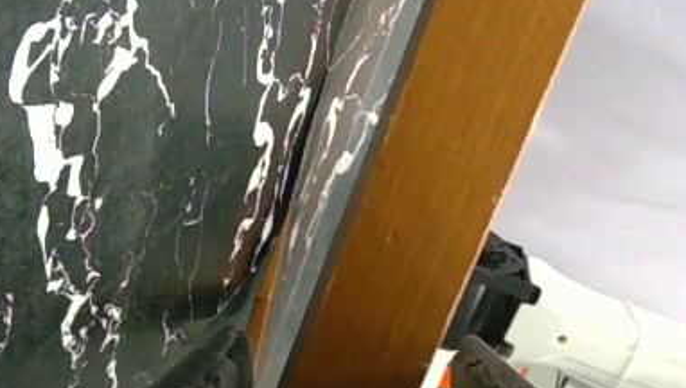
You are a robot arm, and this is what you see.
Seen from the camera, the point at (121, 96) lies at a depth of 23.3 centimetres.
The depth of the point at (649, 60) is 71.0 centimetres.
Looking at the point at (417, 232) and the point at (60, 379), the camera sits closer to the point at (417, 232).
